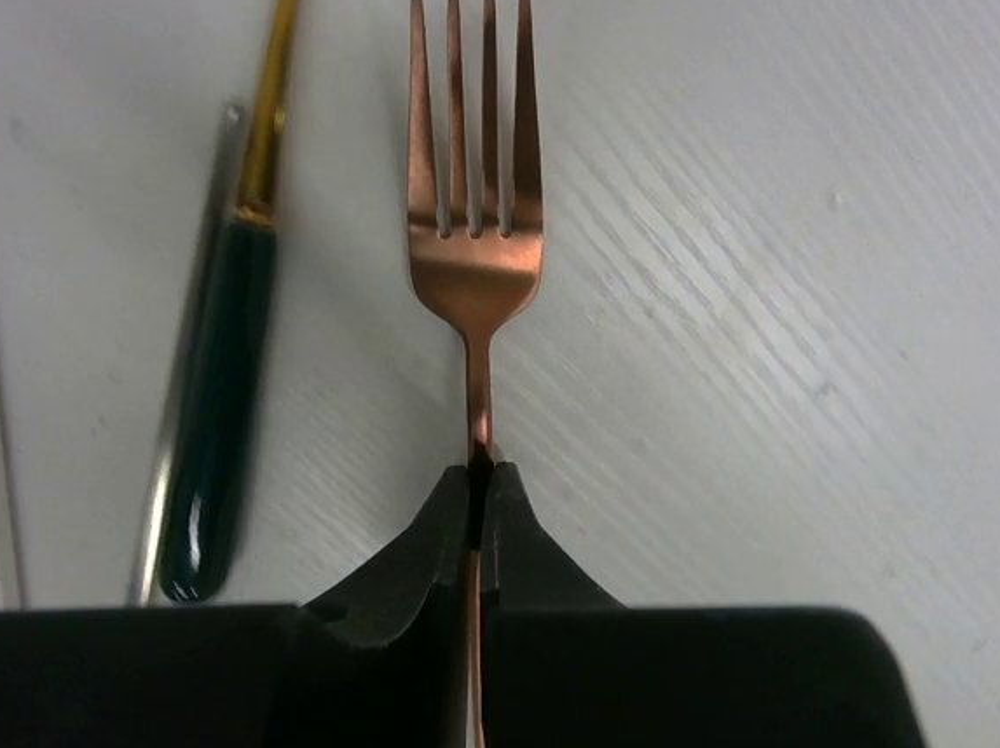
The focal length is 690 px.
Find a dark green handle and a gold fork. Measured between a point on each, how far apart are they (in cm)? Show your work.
Dark green handle: pixel (217, 403), depth ~ 14.0 cm
Gold fork: pixel (473, 262), depth ~ 13.7 cm
Gap in the image plane ~ 6.0 cm
Depth gap = 14.0 - 13.7 = 0.3 cm
Distance = sqrt(gap in the image plane**2 + depth gap**2) = sqrt(6.0**2 + 0.3**2) = 6.0 cm
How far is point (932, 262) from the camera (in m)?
0.15
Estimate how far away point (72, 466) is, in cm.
14.8
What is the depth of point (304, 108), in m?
0.13
